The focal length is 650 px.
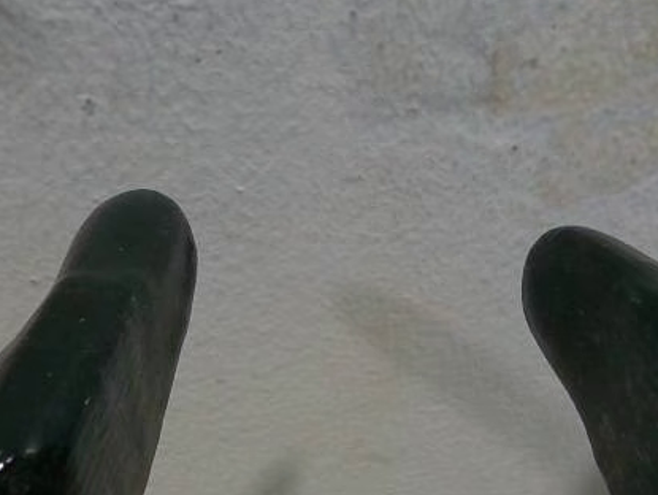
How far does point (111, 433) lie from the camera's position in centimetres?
6.7

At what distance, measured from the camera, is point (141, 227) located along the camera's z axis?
0.303 ft

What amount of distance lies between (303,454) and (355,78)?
5.14 inches

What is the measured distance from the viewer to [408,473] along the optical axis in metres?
0.23

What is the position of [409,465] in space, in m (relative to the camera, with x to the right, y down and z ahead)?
(0.028, 0.076, 0.228)

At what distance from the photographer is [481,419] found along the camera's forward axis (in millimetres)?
218

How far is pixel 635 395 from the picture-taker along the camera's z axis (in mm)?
74

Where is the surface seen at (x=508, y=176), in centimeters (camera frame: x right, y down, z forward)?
(4.2, -1.7, 15.1)

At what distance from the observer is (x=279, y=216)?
0.14m

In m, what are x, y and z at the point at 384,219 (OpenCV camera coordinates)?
(0.013, -0.007, 0.151)

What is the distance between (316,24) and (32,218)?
0.07 m

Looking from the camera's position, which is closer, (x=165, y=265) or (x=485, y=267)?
(x=165, y=265)

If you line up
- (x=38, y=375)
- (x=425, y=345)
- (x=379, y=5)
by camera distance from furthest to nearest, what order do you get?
(x=425, y=345), (x=379, y=5), (x=38, y=375)

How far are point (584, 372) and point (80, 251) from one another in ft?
0.23

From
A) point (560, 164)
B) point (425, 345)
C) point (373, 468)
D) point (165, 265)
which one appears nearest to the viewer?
point (165, 265)

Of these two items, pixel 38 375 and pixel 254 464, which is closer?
pixel 38 375

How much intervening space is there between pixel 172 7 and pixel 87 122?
0.03 meters

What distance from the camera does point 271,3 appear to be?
0.368ft

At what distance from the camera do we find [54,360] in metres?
0.06

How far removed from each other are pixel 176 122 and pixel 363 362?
0.09 metres

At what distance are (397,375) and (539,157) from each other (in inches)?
3.10

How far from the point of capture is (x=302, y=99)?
0.412ft

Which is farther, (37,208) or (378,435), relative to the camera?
(378,435)
